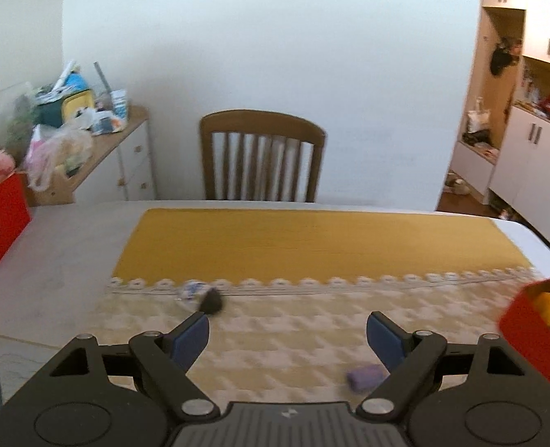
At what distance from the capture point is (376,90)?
1.04 meters

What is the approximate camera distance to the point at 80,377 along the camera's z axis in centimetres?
6.1

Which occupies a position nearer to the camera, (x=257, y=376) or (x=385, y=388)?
(x=385, y=388)

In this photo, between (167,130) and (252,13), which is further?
(167,130)

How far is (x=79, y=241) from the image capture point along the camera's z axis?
0.41 meters

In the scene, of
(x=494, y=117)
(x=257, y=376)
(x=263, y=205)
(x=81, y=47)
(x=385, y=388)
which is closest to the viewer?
(x=385, y=388)

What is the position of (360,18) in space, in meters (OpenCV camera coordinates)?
(0.291, -0.738, 0.888)

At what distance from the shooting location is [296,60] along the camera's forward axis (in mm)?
964

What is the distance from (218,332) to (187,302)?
4.9cm

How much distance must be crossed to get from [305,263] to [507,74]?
3.10 meters

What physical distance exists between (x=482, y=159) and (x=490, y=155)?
0.09 metres

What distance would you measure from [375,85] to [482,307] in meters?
0.95

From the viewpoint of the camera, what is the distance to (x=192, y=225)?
44.9 cm

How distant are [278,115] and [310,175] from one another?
228mm

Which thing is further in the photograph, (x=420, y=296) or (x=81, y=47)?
(x=81, y=47)

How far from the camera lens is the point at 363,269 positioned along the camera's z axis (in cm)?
38.7

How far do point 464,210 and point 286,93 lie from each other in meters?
1.98

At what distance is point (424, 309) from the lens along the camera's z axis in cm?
32.8

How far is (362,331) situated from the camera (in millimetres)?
302

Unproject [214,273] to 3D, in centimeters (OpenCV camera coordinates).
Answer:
(-7.5, 6.0, 36.7)

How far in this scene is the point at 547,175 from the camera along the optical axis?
1.54m

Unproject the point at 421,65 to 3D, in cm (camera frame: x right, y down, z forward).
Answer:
(55.9, -63.0, 98.6)

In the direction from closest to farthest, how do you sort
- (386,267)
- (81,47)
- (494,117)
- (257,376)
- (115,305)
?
(257,376) → (115,305) → (386,267) → (81,47) → (494,117)
